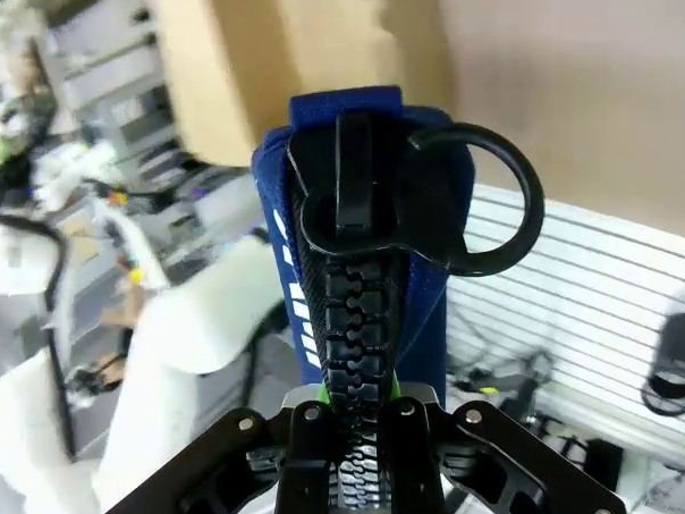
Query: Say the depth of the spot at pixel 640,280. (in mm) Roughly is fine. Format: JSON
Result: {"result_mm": 407}
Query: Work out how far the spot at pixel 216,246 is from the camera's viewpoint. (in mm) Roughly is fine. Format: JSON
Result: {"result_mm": 2265}
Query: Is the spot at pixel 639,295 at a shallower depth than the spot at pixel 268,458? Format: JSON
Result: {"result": false}
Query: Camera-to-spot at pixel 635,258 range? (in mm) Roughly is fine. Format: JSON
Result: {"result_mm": 400}
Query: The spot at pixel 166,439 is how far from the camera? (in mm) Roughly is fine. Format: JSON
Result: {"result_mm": 475}
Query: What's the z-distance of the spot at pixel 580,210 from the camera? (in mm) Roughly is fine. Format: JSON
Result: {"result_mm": 428}
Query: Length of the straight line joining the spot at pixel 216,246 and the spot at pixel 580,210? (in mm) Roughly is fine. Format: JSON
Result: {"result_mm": 2088}
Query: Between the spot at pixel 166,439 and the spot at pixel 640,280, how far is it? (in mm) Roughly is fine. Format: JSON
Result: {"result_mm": 633}
